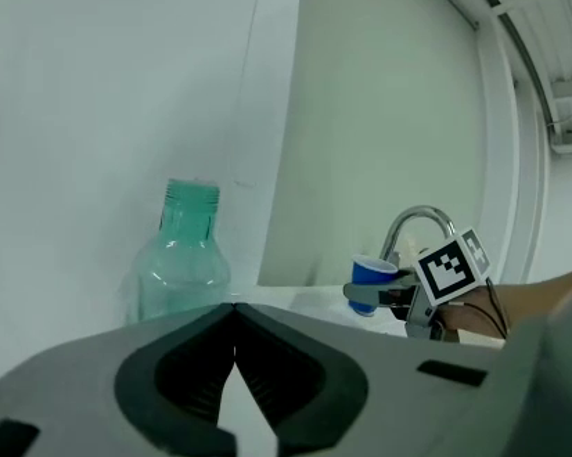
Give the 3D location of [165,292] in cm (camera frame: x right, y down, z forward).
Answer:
(-12.7, 7.4, 20.0)

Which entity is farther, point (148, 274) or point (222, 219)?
point (222, 219)

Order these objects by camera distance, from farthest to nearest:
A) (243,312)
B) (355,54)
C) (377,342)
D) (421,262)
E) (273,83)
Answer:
(355,54), (273,83), (421,262), (243,312), (377,342)

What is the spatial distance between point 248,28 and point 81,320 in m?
0.67

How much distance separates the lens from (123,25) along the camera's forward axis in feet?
0.64

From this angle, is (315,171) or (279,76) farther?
(315,171)

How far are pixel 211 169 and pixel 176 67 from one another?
198mm

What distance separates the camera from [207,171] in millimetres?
325

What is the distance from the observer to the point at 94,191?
25.2 centimetres

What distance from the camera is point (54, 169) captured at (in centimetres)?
20.9

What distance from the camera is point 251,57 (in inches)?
12.16

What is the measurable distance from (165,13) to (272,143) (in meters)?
0.33

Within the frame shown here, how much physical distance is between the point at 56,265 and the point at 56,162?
7.71 inches

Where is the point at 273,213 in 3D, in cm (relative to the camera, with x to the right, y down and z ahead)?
(-3.1, -3.7, 54.2)

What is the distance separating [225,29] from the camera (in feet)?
0.90

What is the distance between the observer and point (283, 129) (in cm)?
36.3

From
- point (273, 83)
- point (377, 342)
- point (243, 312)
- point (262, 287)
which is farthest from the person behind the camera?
point (262, 287)

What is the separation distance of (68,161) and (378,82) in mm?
889

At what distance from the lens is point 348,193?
632 mm

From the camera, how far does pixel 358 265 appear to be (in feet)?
1.11

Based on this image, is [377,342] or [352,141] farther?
[352,141]

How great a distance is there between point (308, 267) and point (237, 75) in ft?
1.71

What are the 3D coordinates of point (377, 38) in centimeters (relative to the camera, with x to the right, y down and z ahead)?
(38.2, -67.1, 58.9)
